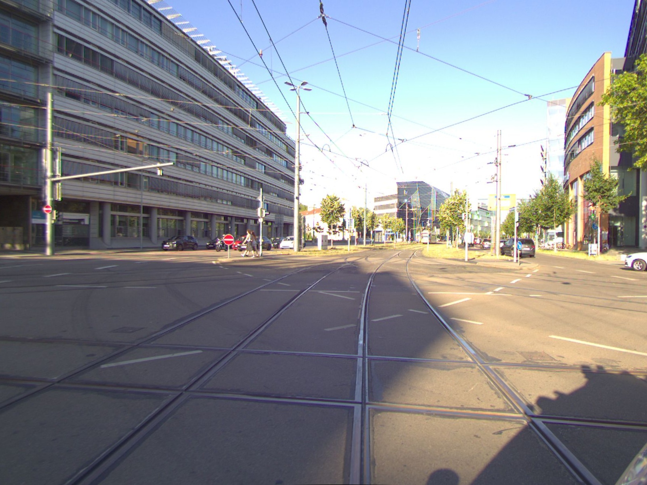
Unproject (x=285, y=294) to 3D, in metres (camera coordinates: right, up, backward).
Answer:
(-0.95, -1.28, -10.35)

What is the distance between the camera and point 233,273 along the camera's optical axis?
53.1 ft

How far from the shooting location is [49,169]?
30651 mm

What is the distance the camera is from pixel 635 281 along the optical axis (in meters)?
13.8

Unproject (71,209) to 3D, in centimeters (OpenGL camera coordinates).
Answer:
(-2234, 285, -3694)

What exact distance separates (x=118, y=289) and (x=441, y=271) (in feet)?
39.5

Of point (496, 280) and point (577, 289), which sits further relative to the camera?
point (496, 280)

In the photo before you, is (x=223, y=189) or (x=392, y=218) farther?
(x=392, y=218)

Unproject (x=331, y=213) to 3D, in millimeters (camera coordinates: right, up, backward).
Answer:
(951, 3074, -44275)

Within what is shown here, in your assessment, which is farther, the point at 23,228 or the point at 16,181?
the point at 23,228

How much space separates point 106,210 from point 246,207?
91.5 ft

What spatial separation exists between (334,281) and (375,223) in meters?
53.8

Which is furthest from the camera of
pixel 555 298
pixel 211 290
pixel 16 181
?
pixel 16 181

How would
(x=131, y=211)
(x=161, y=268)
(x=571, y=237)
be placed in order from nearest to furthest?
1. (x=161, y=268)
2. (x=131, y=211)
3. (x=571, y=237)

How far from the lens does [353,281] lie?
13372 mm

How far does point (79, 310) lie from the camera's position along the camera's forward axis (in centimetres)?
805

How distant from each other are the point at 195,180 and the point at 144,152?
28.5ft

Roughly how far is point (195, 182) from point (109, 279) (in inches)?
1519

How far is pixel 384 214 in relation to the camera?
7726 centimetres

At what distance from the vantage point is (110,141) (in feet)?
124

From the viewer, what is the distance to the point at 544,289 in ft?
37.8

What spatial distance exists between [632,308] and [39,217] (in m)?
40.1

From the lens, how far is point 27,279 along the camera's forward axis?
13.6 metres
